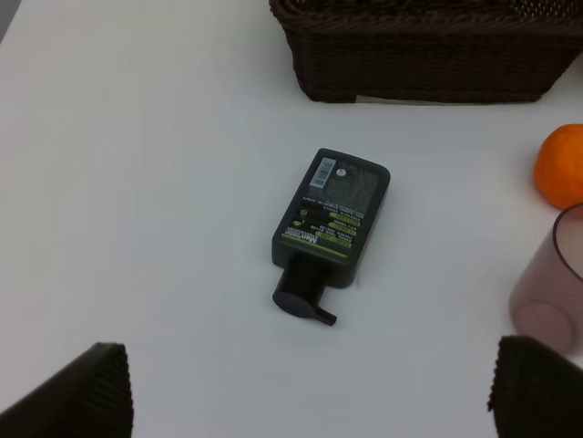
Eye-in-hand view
Q: What's the range from the camera to the little white sticker at (323, 172)? Roughly is fine.
A: 440 mm
Q: What's the range from the camera to the spot at (186, 251)? Roughly is fine.
A: 437 mm
Q: What's the range from the camera to the spot at (101, 30)? Roughly is fine.
A: 592 mm
Q: What's the range from the camera to the spot at (305, 279)? Roughly is fine.
A: 391 mm
